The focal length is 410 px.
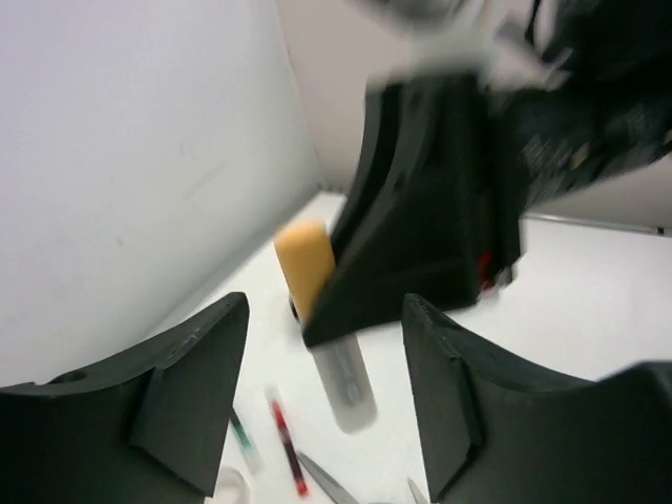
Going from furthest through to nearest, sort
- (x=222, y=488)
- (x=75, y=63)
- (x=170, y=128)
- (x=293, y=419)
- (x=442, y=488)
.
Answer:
1. (x=170, y=128)
2. (x=75, y=63)
3. (x=293, y=419)
4. (x=222, y=488)
5. (x=442, y=488)

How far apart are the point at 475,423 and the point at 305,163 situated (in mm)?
942

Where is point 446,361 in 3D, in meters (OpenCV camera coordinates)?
(0.024, 0.023, 0.091)

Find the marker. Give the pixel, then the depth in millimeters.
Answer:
(306, 268), 188 millimeters

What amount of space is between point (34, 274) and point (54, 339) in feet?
0.317

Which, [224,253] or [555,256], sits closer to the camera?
[555,256]

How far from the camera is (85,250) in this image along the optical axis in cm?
58.0

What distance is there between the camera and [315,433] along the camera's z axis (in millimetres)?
457

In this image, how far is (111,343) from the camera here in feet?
2.065

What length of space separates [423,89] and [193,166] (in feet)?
2.073

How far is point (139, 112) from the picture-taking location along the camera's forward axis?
61.6 centimetres

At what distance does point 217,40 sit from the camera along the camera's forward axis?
0.715m

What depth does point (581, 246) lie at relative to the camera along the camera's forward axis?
626mm

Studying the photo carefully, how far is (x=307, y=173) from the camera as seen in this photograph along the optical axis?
989mm

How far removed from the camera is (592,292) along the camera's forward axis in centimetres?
54.8

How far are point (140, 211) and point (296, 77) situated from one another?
44.9 centimetres

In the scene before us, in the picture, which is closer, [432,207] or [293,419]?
[432,207]

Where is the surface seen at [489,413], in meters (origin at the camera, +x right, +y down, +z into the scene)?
(0.024, 0.025, 0.066)
